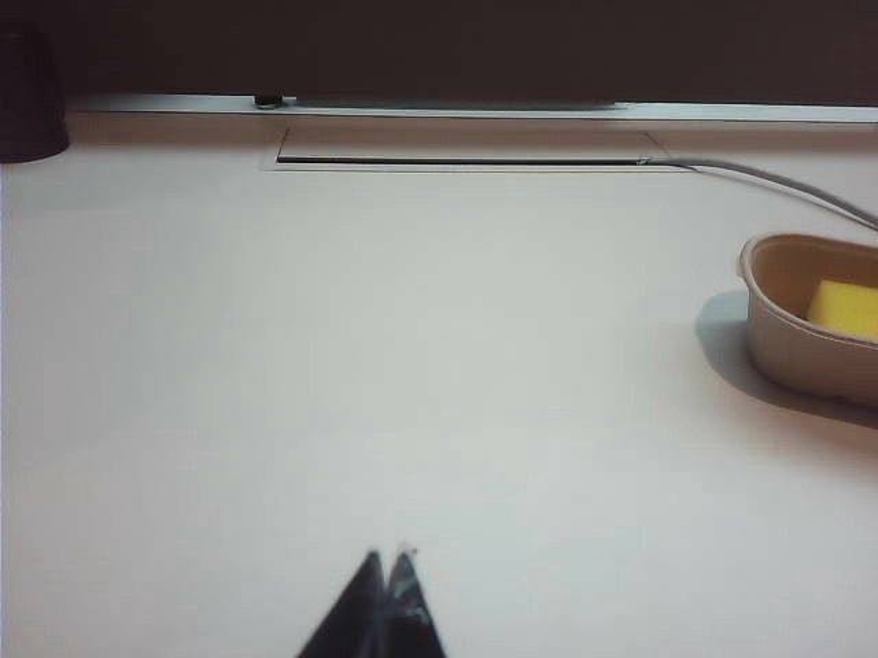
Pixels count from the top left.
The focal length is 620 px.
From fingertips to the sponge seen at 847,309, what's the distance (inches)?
Around 12.7 inches

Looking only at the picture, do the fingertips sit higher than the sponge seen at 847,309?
No

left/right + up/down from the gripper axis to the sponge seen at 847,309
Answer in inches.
Right: 8.4 inches, down: 2.7 inches

